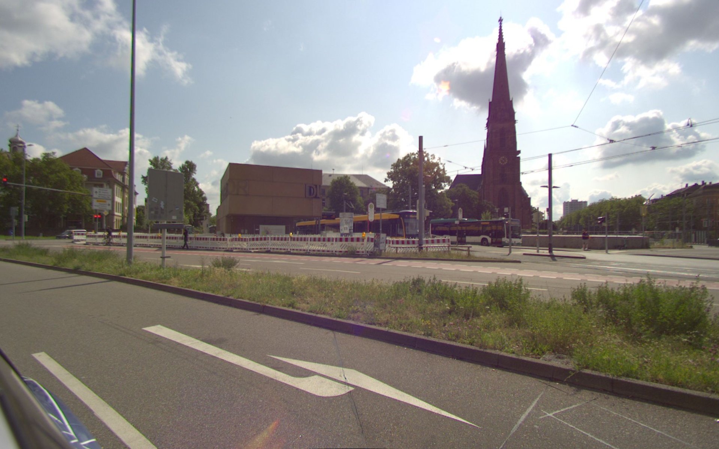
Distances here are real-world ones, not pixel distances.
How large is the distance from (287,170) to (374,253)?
18804 millimetres

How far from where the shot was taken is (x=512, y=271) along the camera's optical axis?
14.0 meters

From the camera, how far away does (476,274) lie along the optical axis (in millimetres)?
13333

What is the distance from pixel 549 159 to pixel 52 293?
29.1 meters

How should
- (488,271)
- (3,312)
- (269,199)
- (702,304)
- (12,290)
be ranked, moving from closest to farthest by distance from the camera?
(702,304), (3,312), (12,290), (488,271), (269,199)

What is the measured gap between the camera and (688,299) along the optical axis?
4761 millimetres

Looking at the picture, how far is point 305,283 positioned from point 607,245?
1328 inches

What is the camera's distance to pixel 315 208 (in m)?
37.8

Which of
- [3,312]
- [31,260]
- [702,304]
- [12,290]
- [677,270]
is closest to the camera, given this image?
[702,304]

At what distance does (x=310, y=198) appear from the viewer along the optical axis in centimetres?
3776

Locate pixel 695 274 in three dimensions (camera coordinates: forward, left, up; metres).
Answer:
(13.64, -12.48, -1.82)

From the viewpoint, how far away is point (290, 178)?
121 ft

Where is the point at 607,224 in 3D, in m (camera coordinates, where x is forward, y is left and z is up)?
(33.30, -22.58, -0.08)

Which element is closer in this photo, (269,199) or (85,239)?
(269,199)

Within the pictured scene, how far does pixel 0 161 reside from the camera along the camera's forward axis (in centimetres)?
7931

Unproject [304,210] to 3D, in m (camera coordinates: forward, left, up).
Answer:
(37.32, 4.96, 1.26)

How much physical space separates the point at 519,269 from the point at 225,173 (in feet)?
102

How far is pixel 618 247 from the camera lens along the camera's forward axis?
3622 centimetres

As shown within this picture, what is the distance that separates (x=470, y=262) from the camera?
1806cm

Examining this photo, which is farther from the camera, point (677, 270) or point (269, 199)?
point (269, 199)

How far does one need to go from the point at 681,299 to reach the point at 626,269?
40.1 feet

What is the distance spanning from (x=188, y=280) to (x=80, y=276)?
5.34 metres
